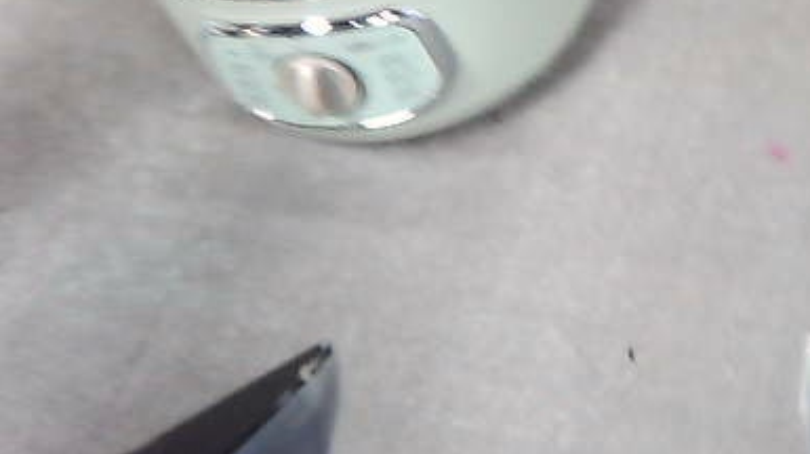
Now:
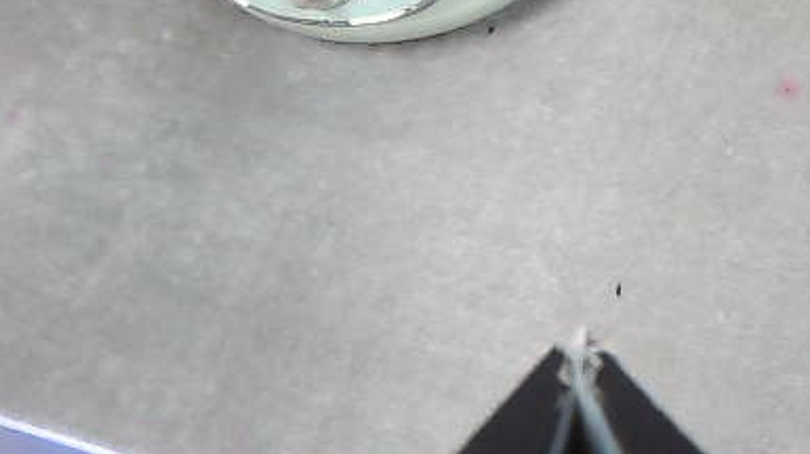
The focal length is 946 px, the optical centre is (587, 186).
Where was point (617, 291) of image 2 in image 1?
[630, 355]
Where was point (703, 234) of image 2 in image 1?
[708, 296]
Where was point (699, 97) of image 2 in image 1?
[695, 167]
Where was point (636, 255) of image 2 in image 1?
[646, 320]
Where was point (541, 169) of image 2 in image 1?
[551, 245]
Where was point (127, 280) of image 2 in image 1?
[167, 378]
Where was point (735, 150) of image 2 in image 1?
[732, 214]
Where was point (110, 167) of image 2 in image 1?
[148, 272]
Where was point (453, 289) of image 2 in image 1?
[474, 365]
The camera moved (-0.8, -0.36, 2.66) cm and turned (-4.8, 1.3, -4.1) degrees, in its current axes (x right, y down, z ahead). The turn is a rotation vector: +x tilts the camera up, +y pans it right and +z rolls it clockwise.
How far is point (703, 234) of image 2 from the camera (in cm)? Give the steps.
Same point in image 1: (708, 296)
Lens distortion: small
Corrected for the turn = (708, 296) rotated by (4.8, -1.3, 4.1) degrees = (680, 224)
Parallax in x = 680 - 703 = -23 px
Pixels from centre = 680 - 587 = 93 px
Depth = (focal length * move right - pixels from centre * move ahead) / parallax = (946 * (-0.8) - 93 * 2.66) / (-23) = (-756.8 - 247.38) / (-23) = -1004.18 / (-23) = 43.7 cm
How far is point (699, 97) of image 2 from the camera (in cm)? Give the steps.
Same point in image 1: (695, 167)
Lens distortion: small
Corrected for the turn = (695, 167) rotated by (4.8, -1.3, 4.1) degrees = (678, 95)
Parallax in x = 678 - 699 = -21 px
Pixels from centre = 678 - 587 = 91 px
Depth = (focal length * move right - pixels from centre * move ahead) / parallax = (946 * (-0.8) - 91 * 2.66) / (-21) = (-756.8 - 242.06) / (-21) = -998.86 / (-21) = 47.6 cm
